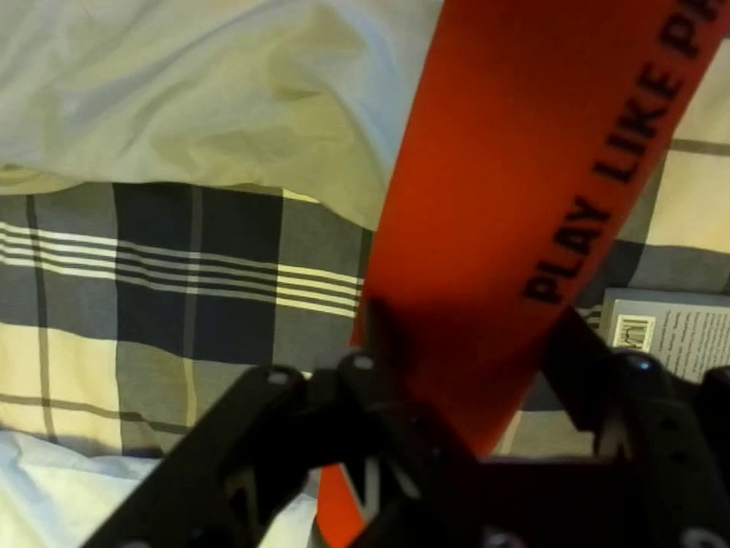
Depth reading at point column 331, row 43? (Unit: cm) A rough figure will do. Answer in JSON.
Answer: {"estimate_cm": 40}
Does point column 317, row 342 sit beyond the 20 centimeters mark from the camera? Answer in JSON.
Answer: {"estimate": true}
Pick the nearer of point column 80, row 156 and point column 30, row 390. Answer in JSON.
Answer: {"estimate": "point column 80, row 156"}
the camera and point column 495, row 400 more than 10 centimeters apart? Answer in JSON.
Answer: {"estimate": true}
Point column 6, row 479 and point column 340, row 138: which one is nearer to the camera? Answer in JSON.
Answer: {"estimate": "point column 340, row 138"}
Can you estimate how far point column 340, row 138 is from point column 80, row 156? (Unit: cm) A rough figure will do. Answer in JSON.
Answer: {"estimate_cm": 22}
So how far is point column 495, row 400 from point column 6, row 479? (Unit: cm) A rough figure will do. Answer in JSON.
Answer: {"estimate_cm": 61}
